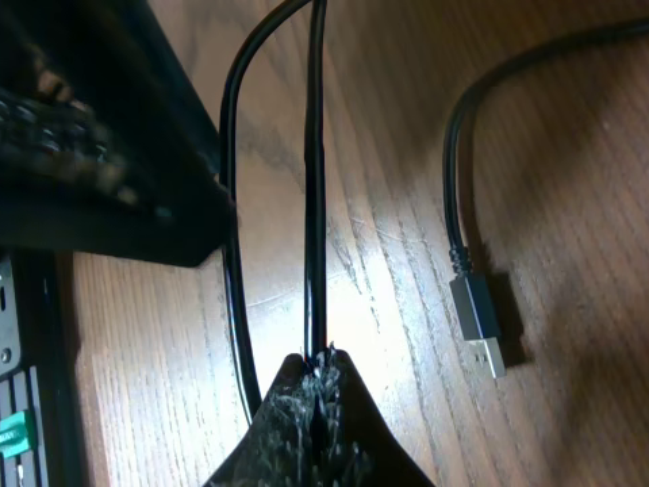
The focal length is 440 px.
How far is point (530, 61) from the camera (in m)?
0.148
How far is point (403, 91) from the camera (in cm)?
17.2
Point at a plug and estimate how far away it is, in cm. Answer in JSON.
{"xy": [469, 290], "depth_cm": 14.1}
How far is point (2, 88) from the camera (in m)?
0.064
